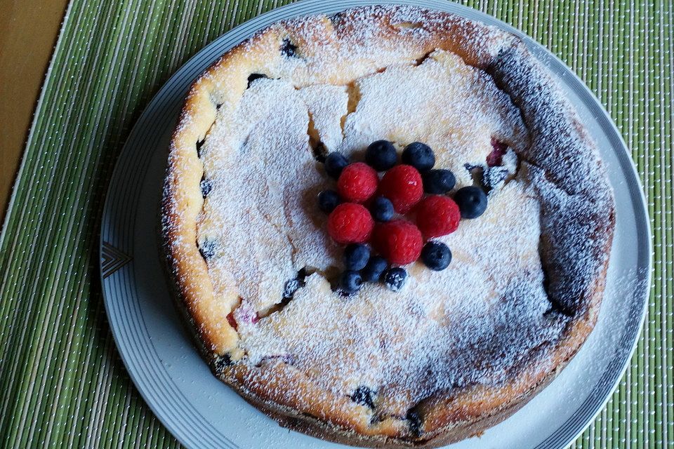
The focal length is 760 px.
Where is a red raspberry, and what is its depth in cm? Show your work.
Pixel: (398, 241)
Edges: (374, 231), (420, 250)
Size in the image = √((420 − 374)² + (250 − 231)²) = 50 px
Physical size ≈ 2.4 cm
Distance = focal length × physical size ÷ size in the image = 760 × 2.4 ÷ 50 = 36.5 cm
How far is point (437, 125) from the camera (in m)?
0.412
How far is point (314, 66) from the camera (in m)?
0.424
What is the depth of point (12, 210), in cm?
45.6
